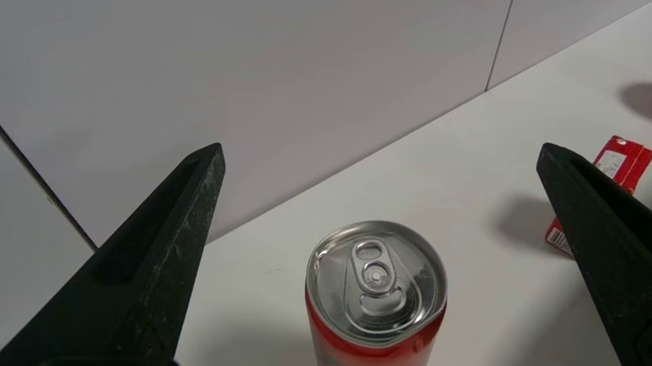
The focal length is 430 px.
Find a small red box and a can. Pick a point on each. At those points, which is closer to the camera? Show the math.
Small red box: pixel (622, 161), depth ≈ 29.0 cm
Can: pixel (376, 274), depth ≈ 17.1 cm
Depths: 17.1 < 29.0
Closer to the camera: can
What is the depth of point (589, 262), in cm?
9.7
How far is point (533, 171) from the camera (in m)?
0.408
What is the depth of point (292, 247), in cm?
35.8
